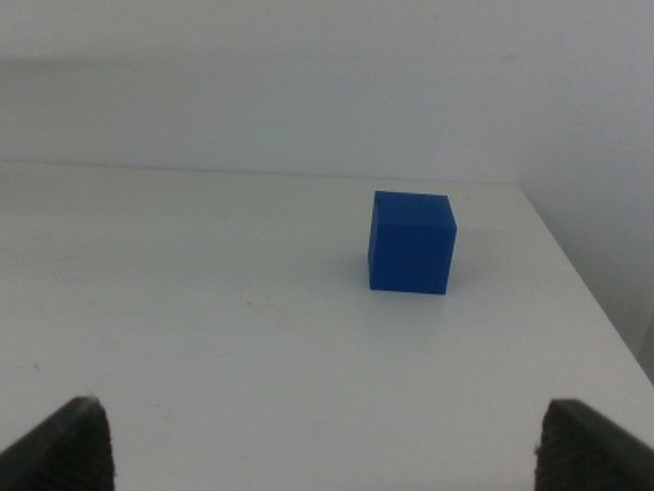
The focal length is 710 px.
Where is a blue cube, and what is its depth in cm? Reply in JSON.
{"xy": [412, 243], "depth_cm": 45.0}
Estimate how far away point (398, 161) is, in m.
0.64
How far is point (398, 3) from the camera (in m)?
0.58
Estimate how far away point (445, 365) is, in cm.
40.0
